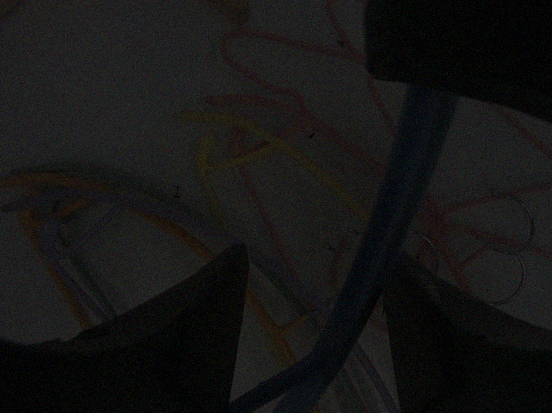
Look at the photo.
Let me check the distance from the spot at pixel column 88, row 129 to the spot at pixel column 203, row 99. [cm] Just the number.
8.9
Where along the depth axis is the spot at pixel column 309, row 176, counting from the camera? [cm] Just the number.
32.8
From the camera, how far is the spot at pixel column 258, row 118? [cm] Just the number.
33.2
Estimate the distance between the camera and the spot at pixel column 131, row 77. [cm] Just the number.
33.4
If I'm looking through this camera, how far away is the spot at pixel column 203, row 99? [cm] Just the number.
33.3
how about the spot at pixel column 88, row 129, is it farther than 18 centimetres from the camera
Yes
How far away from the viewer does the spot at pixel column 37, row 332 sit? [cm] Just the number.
30.2
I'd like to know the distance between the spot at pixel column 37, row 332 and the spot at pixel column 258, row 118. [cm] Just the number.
22.1
